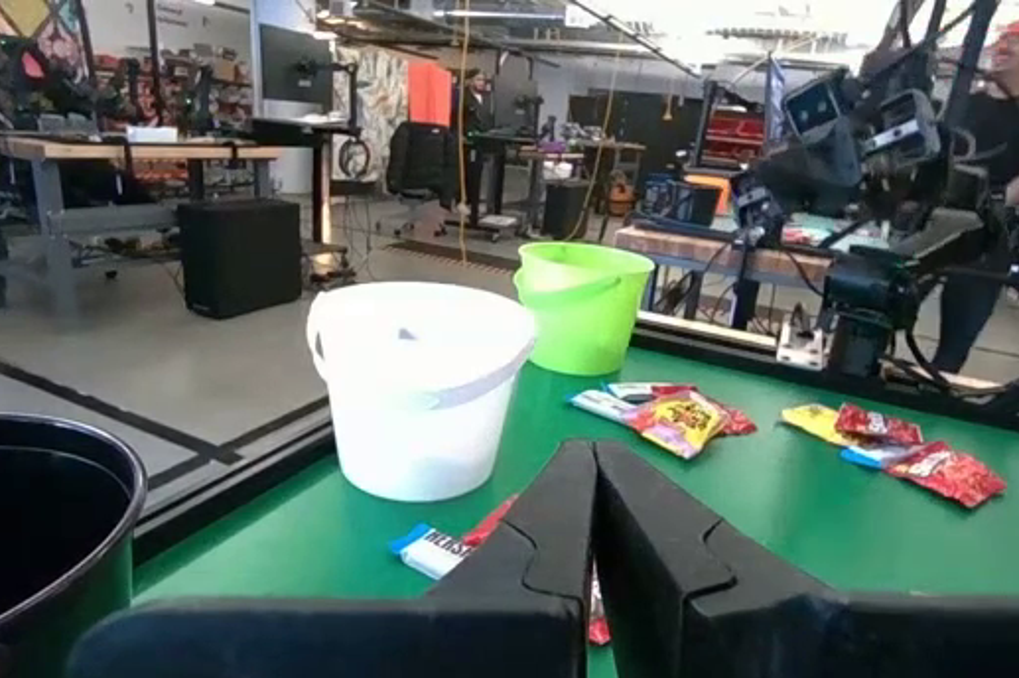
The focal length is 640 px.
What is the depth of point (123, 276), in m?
3.876
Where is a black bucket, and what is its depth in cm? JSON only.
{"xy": [24, 483], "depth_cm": 24.7}
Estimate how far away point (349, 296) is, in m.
0.465
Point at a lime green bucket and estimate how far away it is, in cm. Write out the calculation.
Pixel: (580, 282)
Edges: (518, 294), (634, 321)
Size in the image = sqrt((634 - 518)^2 + (321 - 294)^2) = 119 px
Actual size: about 12.5 cm
Depth = focal length * actual size / size in the image = 640 * 12.5 / 119 = 67.2 cm
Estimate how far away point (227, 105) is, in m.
4.128
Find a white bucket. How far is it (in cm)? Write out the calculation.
Pixel: (397, 401)
Edges: (330, 392), (511, 392)
Size in the image = 511 - 330 = 181 px
Actual size: about 11.5 cm
Depth = focal length * actual size / size in the image = 640 * 11.5 / 181 = 40.7 cm
